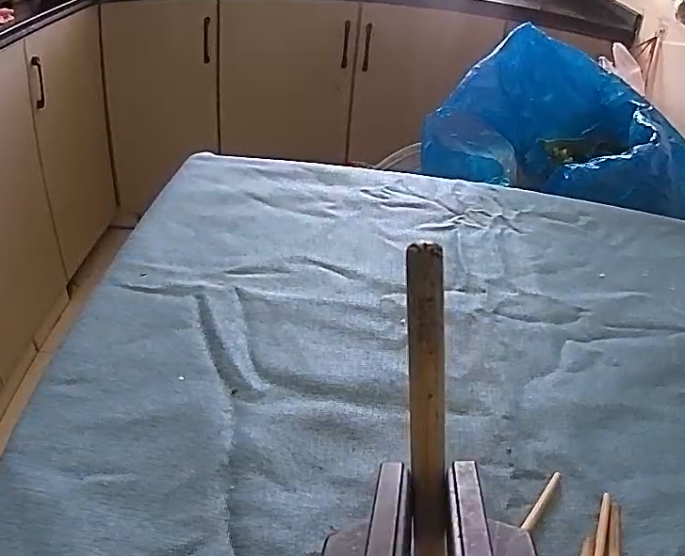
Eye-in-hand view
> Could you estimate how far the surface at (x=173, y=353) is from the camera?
Its depth is about 0.376 meters.
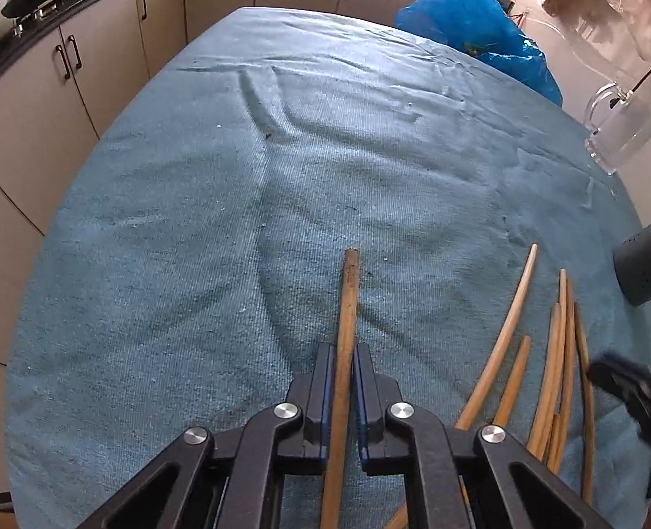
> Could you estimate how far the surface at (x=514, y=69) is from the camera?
Its depth is about 0.369 meters.
